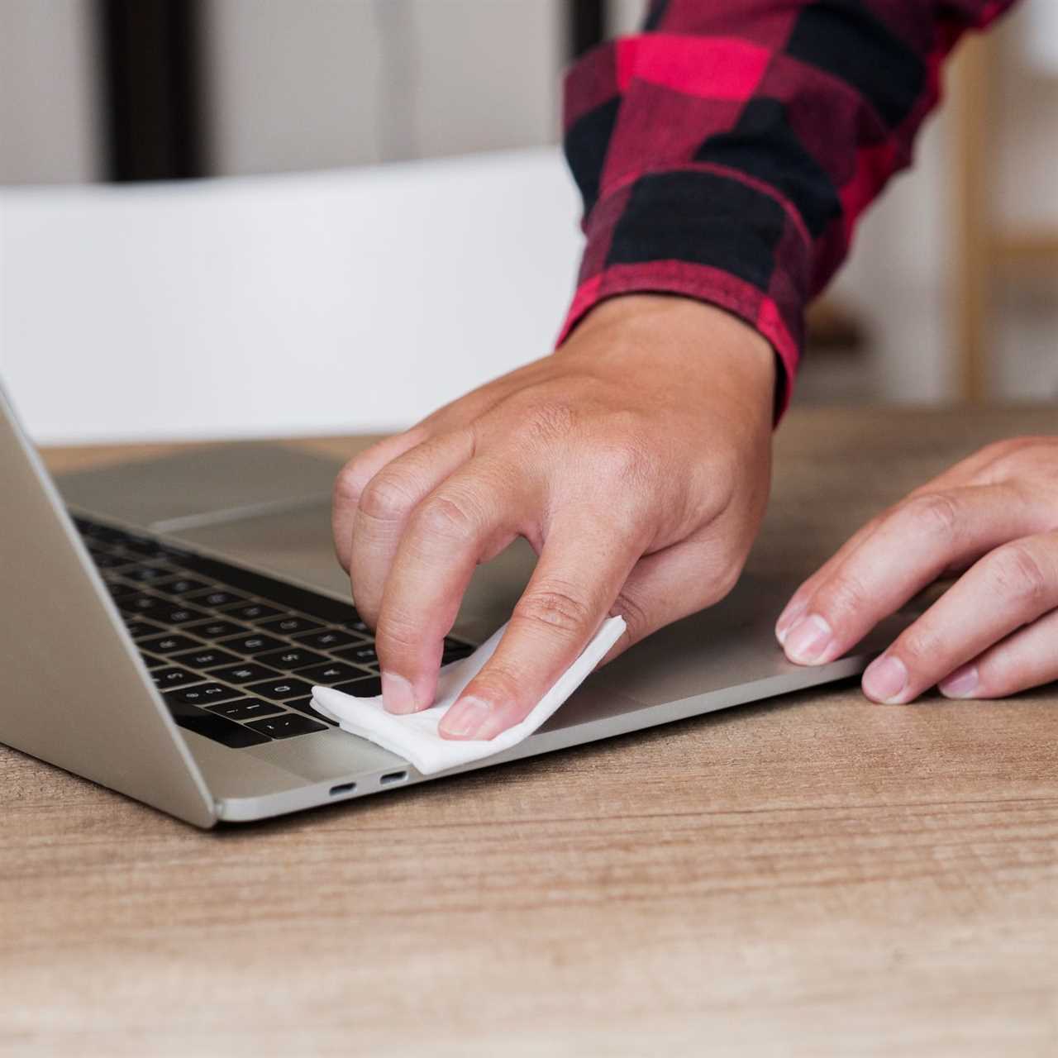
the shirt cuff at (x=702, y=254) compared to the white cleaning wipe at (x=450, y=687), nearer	white cleaning wipe
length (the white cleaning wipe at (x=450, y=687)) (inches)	3.3
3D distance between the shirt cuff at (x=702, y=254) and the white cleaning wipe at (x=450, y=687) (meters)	0.240
